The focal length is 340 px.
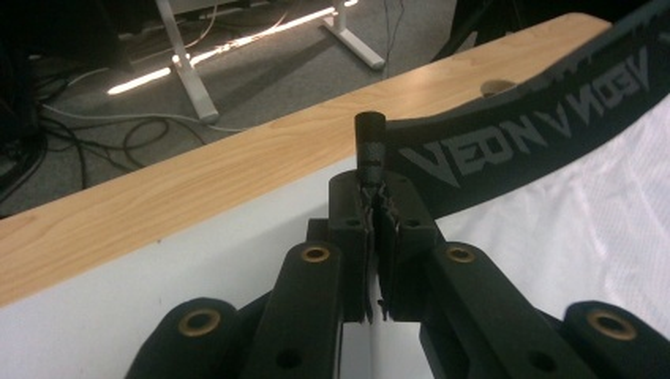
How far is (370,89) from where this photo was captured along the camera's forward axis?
14.26 inches

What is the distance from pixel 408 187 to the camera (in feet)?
0.34

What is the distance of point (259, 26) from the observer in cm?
170.7

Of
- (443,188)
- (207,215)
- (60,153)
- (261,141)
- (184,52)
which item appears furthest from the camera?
(184,52)

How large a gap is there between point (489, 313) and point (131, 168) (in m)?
1.31

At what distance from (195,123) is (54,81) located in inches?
29.57

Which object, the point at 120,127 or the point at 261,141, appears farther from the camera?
the point at 120,127

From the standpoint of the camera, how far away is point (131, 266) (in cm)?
20.8

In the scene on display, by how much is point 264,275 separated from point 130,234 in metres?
0.12

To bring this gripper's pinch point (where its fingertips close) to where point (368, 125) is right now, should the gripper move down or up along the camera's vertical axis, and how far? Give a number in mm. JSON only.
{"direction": "up", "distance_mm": 27}

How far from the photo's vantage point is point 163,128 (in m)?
1.27

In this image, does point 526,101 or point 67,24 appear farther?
point 67,24

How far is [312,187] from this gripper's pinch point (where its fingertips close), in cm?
13.8

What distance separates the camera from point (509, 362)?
0.05 meters

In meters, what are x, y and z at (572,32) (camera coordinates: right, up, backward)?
(0.313, 0.205, -0.444)

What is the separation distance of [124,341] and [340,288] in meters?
0.17

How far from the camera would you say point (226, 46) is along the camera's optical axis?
1586mm

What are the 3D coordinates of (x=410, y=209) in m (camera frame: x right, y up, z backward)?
(0.020, -0.005, -0.088)

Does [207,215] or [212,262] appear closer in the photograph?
[212,262]

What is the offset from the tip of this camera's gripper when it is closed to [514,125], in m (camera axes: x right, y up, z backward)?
(0.076, 0.037, -0.051)

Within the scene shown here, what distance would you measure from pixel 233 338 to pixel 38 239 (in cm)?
27.0

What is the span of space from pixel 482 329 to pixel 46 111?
69.61 inches

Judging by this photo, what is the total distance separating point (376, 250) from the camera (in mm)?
92

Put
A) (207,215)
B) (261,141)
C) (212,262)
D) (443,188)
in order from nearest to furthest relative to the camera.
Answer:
(443,188), (212,262), (207,215), (261,141)

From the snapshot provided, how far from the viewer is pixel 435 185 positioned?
0.15 m

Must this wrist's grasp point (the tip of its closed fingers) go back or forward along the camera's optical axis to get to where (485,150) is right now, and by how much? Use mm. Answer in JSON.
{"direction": "forward", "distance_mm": 46}

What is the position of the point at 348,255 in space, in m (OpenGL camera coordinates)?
(0.004, -0.016, -0.082)
